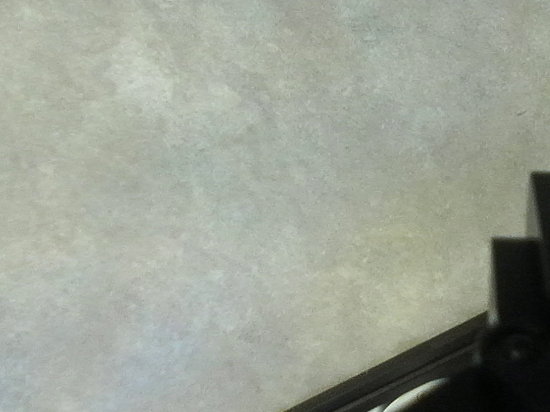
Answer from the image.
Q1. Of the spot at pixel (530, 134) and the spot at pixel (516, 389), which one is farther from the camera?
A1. The spot at pixel (530, 134)

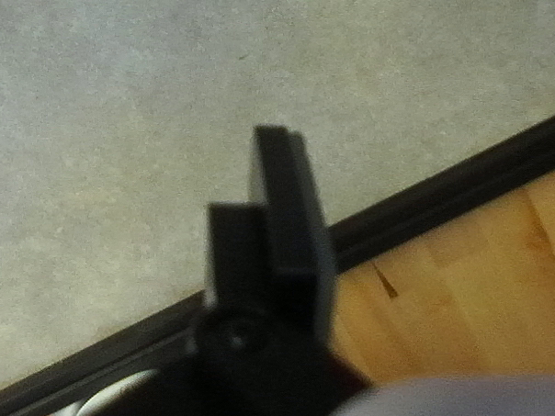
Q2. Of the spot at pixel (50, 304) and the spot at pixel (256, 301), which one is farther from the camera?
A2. The spot at pixel (50, 304)

